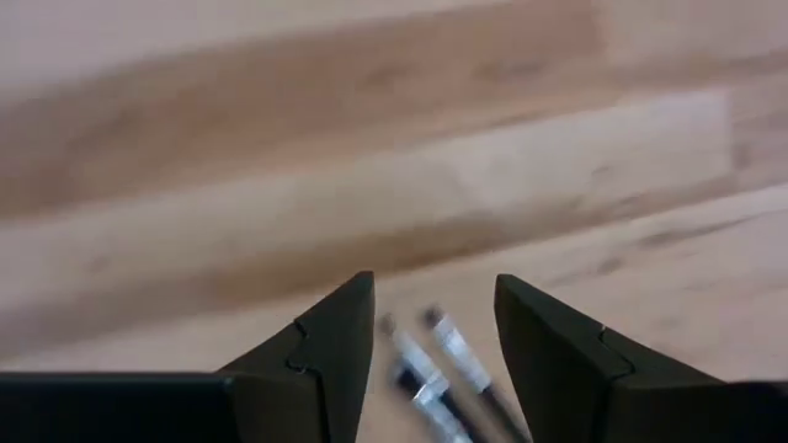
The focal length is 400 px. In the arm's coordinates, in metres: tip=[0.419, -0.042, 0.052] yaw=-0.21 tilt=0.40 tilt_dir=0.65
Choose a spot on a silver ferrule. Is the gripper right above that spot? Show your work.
Silver ferrule: at (452, 343)
Spot straight below the gripper: (395, 271)
Gap right in the picture ≈ 0.023 m
Gap up in the picture ≈ -0.030 m
Picture right, in the arm's axes = (cos(yaw), sin(yaw)) = (cos(-0.21), sin(-0.21)) = (0.978, -0.208)
Picture up, in the arm's axes = (-sin(yaw), cos(yaw)) = (0.208, 0.978)
Move = gap right × picture right + gap up × picture up = 0.023 × (0.978, -0.208) + (-0.030) × (0.208, 0.978) = (0.016, -0.034) m
Target = tip + move = (0.419, -0.042) + (0.016, -0.034) = (0.435, -0.076) m
Length of the move = √(0.016² + (-0.034)²) = 0.038 m
Lined up (within 0.02 m)? 0.038 ≥ 0.02, so no
